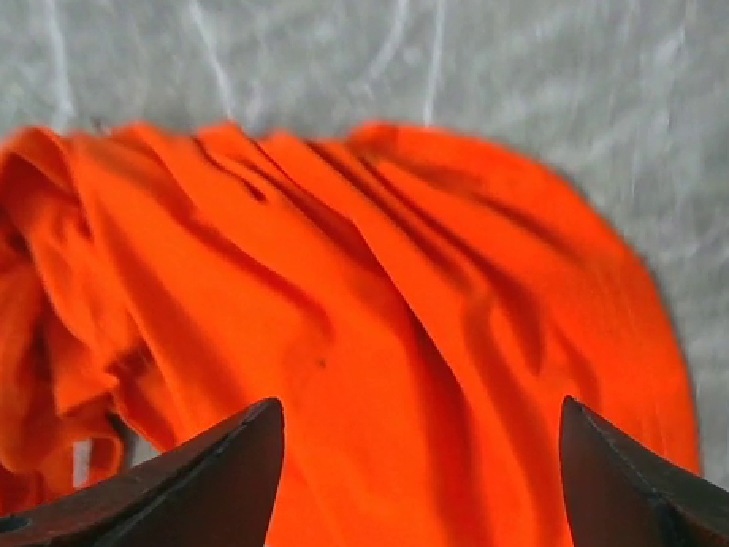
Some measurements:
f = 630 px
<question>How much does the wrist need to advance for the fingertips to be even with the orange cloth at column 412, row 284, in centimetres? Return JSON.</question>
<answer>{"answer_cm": 8.3}</answer>
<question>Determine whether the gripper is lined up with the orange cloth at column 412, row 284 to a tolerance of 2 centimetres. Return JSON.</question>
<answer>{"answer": false}</answer>
